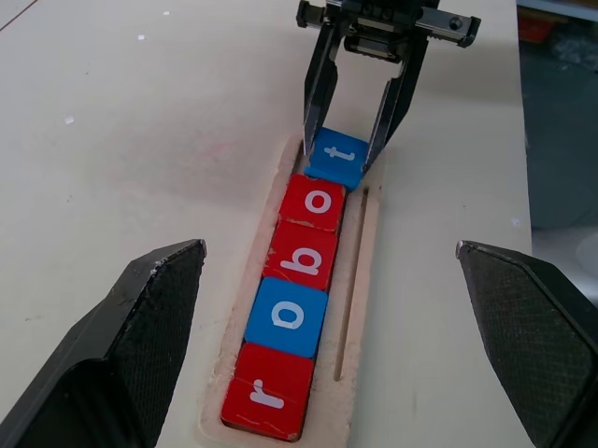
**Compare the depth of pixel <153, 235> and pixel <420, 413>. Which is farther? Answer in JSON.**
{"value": "pixel <153, 235>"}

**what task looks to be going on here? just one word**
spelling

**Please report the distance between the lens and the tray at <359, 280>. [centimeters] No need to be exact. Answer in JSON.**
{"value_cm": 18}

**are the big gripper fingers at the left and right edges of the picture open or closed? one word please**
open

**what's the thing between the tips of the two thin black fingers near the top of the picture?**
it's a blue block with a white letter t on it.

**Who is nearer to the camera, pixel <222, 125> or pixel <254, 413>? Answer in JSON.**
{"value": "pixel <254, 413>"}

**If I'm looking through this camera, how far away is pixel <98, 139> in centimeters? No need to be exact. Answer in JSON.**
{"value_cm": 22}

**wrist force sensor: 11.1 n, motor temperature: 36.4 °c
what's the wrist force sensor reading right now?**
the wrist force sensor reads 11.1 n.

